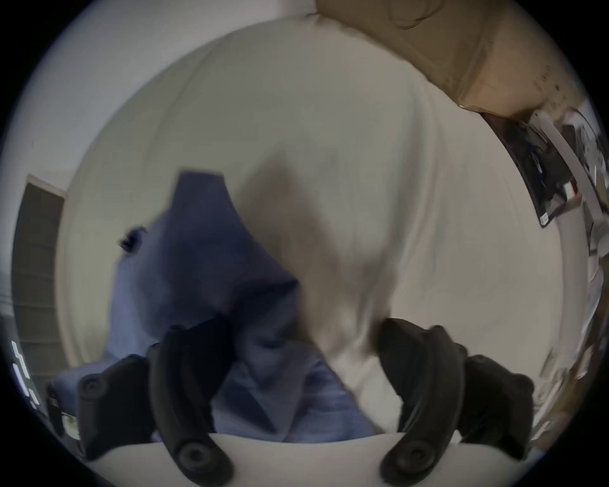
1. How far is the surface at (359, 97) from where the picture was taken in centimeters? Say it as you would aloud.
eleven centimetres
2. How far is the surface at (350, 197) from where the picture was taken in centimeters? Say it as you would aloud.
ten centimetres
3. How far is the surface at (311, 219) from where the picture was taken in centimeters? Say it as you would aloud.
ten centimetres
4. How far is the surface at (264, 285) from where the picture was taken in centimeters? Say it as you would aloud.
eight centimetres
